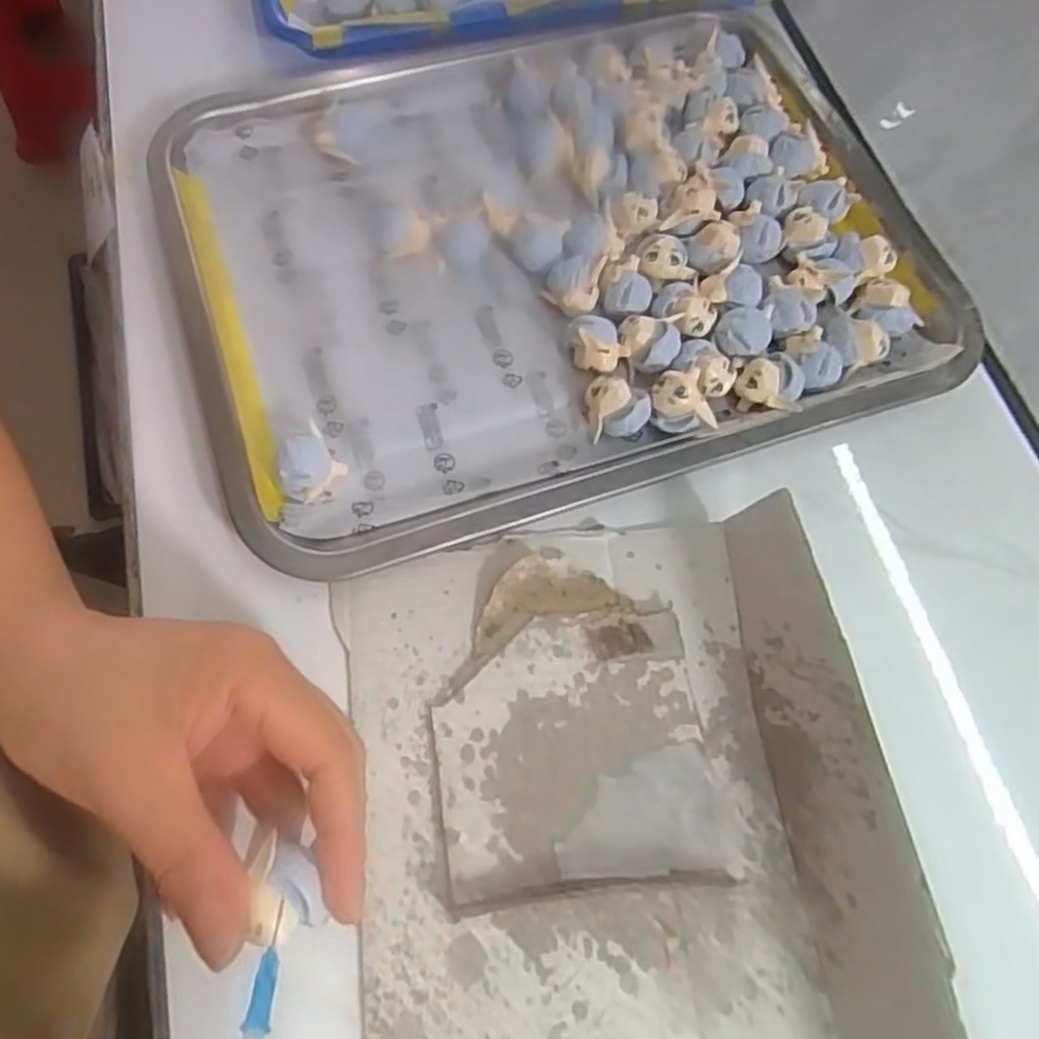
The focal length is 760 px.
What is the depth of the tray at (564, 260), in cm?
37.4
